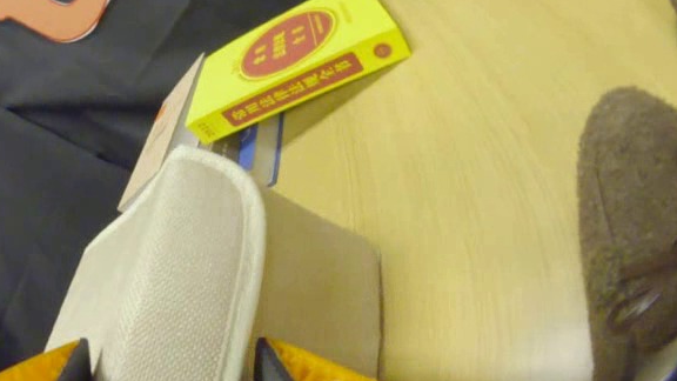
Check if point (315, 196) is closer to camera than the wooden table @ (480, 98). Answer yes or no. no
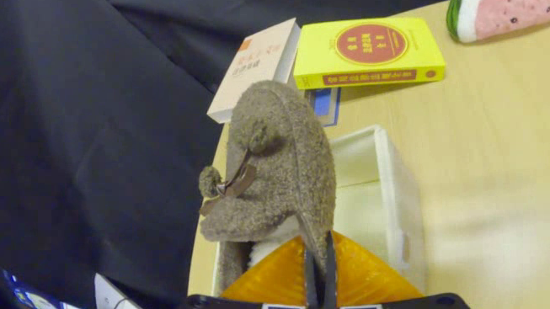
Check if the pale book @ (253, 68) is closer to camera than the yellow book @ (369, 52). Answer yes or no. no
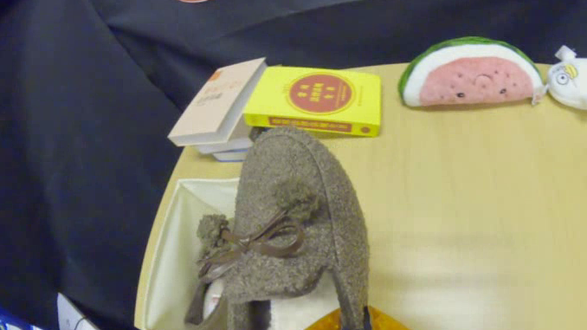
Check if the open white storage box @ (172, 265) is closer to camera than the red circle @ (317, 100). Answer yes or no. yes
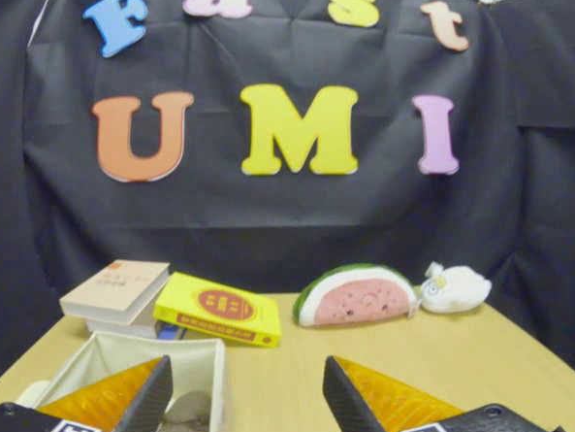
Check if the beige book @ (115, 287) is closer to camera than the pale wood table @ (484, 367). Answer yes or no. no
